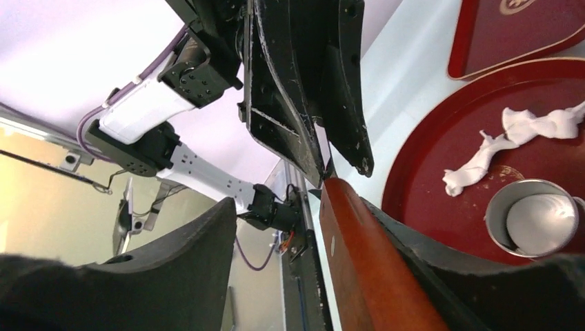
### How far ahead of the fingertips, along the approach axis, is the round red tray near (539, 85)? Round it.
0.20 meters

### Is the ragged white strip near (555, 125) located on the left relative to the gripper in this image? True or false?
False

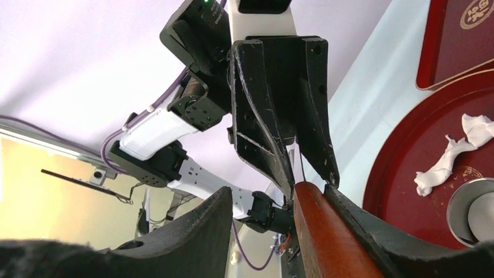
### How far ahead of the fingertips, along the approach axis, is the round red tray near (493, 92)? Round it.
0.20 meters

### Is the ragged white strip near (483, 129) located on the left relative to the gripper in this image? True or false?
False

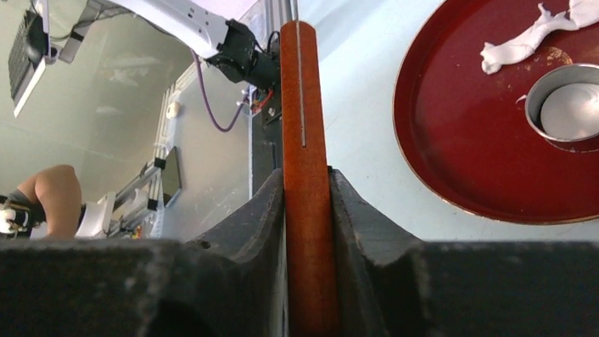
### How far ahead of the fingertips, along the approach axis, is the round red tray near (477, 154)? Round it.
0.14 meters

### Is the round red tray near (477, 154) located on the left relative to the gripper in this image? True or false?
False

